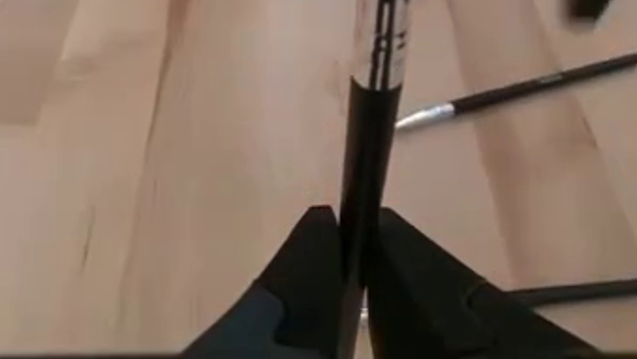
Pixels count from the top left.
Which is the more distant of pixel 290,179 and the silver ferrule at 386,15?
pixel 290,179

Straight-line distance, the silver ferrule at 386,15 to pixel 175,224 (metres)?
0.157 m

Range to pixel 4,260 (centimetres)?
20.5 cm

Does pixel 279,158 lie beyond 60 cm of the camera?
no

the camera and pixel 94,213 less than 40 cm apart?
yes

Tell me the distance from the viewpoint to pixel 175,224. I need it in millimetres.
219 mm

